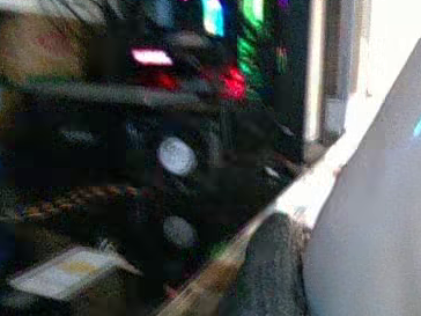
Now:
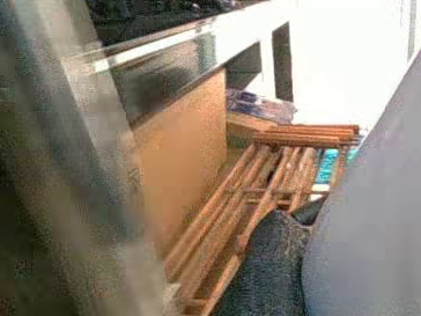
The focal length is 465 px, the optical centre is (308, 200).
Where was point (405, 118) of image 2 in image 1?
moved
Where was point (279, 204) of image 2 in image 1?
out of view
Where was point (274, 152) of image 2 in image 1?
hidden
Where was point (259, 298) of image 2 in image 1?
on the gripper
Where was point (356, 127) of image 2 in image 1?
hidden
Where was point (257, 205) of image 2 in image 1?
out of view
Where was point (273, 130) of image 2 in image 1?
hidden
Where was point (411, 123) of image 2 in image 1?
moved
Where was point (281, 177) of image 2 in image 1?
out of view
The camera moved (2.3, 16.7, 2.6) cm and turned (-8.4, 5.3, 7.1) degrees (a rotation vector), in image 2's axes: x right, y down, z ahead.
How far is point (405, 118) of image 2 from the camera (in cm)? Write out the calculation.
Match in image 1: it moved, so can't triangulate
Estimated depth ≈ 6.3 cm
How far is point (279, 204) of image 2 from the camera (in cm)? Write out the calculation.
Match in image 1: out of view, so can't triangulate
Estimated depth ≈ 70.2 cm
